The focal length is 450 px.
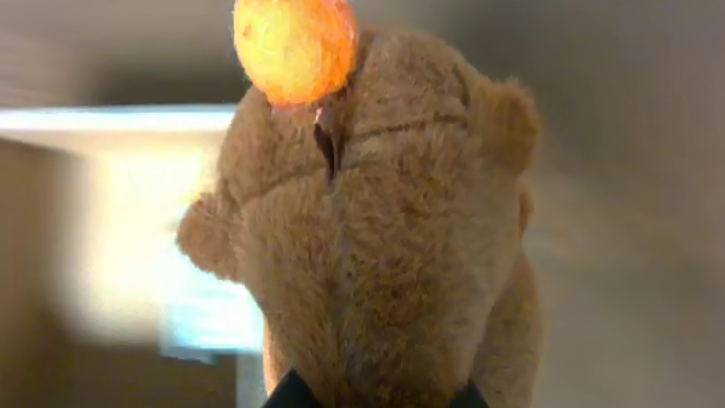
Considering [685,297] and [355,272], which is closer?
[355,272]

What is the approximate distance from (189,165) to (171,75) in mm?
70

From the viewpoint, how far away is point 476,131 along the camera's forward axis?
7.9 cm

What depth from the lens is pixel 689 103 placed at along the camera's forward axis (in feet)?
1.020

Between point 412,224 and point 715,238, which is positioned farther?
point 715,238

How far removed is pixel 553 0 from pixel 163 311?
0.362m

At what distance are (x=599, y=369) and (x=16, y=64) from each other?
1.585 feet

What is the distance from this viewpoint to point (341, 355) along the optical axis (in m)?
0.070

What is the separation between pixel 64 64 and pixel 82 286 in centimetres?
16.8

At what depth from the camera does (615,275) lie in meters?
0.307

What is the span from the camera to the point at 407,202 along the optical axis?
0.243 feet

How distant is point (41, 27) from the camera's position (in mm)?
349

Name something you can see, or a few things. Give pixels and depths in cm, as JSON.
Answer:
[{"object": "orange fruit", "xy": [292, 36], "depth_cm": 7.3}, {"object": "brown plush bear", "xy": [379, 252], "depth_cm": 7.3}]

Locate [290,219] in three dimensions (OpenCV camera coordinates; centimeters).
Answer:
(-1.2, 0.3, 7.8)

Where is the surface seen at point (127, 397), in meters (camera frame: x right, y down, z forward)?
(-0.167, 0.138, 0.326)

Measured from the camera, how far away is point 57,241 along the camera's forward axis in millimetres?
327

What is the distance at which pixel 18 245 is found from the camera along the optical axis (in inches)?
11.35

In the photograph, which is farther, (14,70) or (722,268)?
(14,70)
